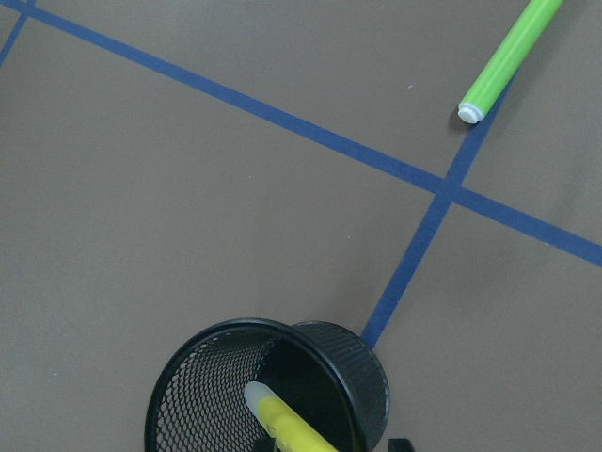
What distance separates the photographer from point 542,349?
0.723ft

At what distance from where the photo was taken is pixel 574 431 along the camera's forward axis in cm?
21.0

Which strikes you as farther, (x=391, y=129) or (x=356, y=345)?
(x=391, y=129)

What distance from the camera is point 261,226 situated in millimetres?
281

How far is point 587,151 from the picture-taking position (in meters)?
0.230

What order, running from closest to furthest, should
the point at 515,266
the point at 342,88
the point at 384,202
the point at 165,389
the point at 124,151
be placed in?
the point at 165,389
the point at 515,266
the point at 384,202
the point at 342,88
the point at 124,151

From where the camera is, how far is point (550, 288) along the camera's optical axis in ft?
0.734

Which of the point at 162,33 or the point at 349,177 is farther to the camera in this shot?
the point at 162,33

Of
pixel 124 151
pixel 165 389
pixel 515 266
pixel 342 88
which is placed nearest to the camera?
pixel 165 389

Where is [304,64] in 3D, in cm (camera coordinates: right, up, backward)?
(0.2, 10.9, -29.0)

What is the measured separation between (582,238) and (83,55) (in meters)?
0.378

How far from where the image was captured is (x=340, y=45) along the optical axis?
0.285 meters

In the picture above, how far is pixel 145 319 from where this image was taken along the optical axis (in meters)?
0.296

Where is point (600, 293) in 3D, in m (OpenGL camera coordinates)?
(0.149, -0.033, -0.217)

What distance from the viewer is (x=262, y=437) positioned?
0.230 meters

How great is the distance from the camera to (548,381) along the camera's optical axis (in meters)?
0.217

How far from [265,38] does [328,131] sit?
86mm

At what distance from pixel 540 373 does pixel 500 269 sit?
0.179ft

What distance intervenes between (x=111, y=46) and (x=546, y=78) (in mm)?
313

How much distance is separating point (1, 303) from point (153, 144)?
0.175 metres

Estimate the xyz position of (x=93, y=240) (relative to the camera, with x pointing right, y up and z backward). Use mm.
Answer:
(-152, -9, -321)

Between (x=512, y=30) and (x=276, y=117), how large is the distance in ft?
0.483
